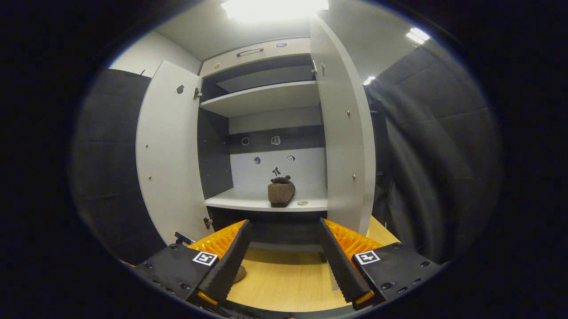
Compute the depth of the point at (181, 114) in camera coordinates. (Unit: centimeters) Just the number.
39.2
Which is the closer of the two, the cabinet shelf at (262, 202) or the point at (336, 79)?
point at (336, 79)
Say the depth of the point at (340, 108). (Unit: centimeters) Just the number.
21.4
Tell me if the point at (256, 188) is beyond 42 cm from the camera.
yes
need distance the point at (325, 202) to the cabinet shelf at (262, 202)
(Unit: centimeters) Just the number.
22.7
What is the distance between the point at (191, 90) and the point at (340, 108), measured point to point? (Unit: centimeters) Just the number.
57.4
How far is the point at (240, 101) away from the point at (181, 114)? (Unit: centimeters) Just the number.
25.8
